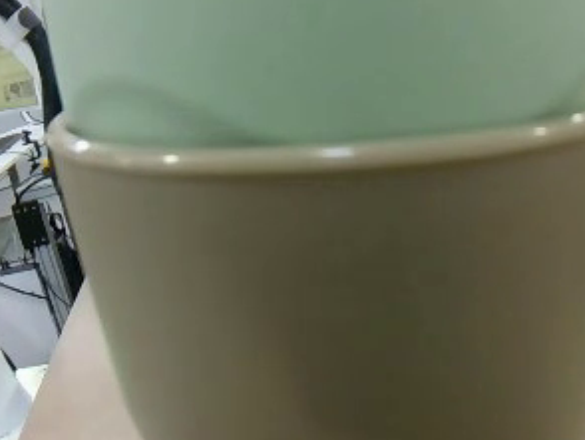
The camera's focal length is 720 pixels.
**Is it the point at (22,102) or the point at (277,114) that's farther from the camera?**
the point at (22,102)

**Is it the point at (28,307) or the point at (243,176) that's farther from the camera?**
the point at (28,307)

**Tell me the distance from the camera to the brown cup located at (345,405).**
7.4 centimetres

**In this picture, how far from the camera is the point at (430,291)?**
7.0 centimetres

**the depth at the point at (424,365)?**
7.1 centimetres

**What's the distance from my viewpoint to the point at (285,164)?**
6.5 centimetres

